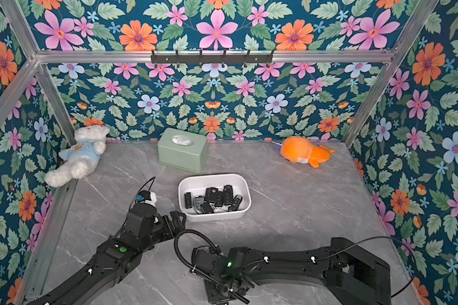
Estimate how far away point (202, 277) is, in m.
0.675
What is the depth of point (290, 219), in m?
0.987
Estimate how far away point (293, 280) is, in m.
0.517
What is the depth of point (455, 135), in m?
0.758
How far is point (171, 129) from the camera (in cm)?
115.5
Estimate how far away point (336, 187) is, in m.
1.083
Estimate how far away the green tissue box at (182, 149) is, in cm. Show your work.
Actual size ≈ 19.4 cm
Edge pixels: (157, 147), (207, 151)
Apparent size = √((207 - 157)² + (151 - 147)²) = 50 px
Focal length ≈ 290 px
Depth = focal length × actual size / apparent size = 290 × 19.4 / 50 = 112.5 cm
